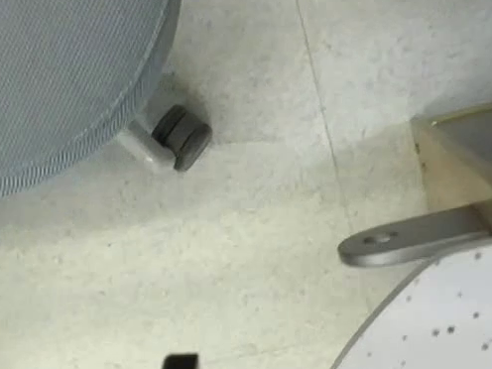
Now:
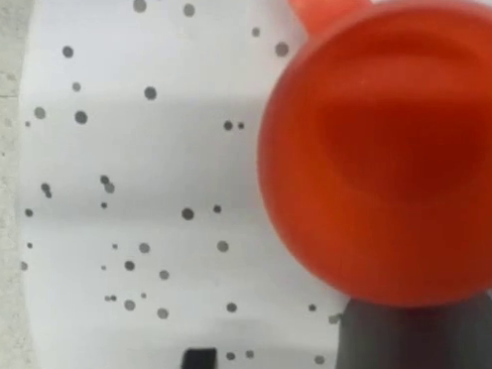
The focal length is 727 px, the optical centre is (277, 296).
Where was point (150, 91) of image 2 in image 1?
out of view
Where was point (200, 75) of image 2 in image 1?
out of view
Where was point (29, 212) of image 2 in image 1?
out of view
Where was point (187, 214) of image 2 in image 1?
out of view
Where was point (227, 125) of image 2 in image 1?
out of view
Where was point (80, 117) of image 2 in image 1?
out of view
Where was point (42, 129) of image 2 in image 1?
out of view
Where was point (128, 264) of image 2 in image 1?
out of view
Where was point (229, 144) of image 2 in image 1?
out of view
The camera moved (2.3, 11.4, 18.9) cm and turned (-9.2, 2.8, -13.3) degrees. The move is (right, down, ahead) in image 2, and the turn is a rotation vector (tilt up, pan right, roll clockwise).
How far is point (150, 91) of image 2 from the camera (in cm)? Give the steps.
In image 1: out of view, so can't triangulate
Depth ≈ 17.8 cm
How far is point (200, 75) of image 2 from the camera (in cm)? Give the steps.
In image 1: out of view, so can't triangulate
Depth ≈ 17.5 cm
